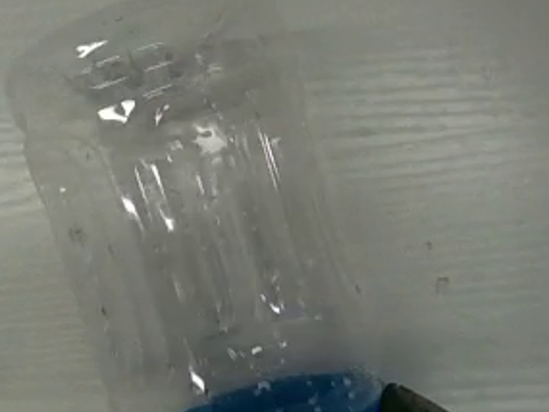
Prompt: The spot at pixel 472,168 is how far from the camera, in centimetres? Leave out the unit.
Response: 21

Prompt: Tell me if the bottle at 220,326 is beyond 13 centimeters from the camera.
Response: yes

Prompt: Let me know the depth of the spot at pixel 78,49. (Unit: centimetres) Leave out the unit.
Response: 21

